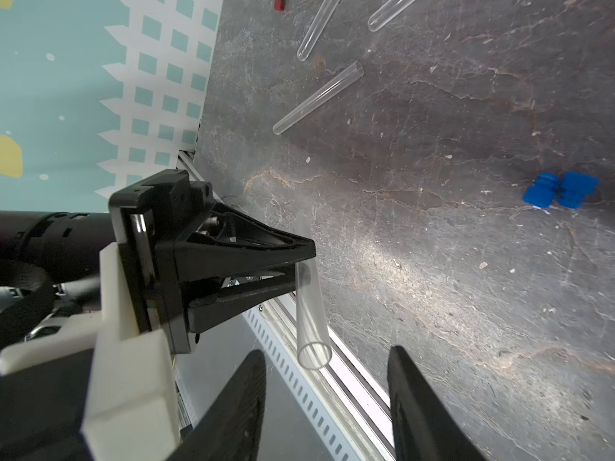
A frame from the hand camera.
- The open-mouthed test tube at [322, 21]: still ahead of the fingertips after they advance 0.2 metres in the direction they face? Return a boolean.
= True
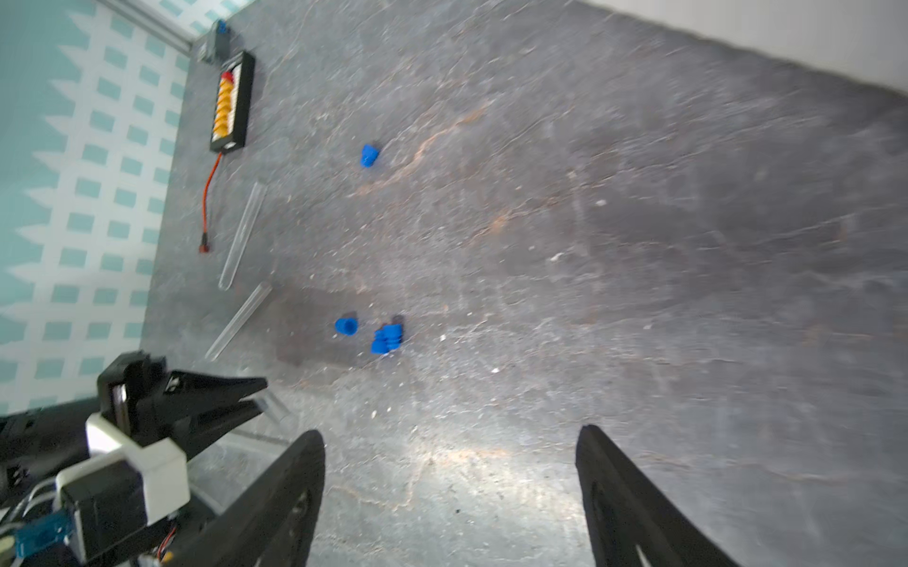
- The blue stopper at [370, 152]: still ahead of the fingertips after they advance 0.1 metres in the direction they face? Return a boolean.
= True
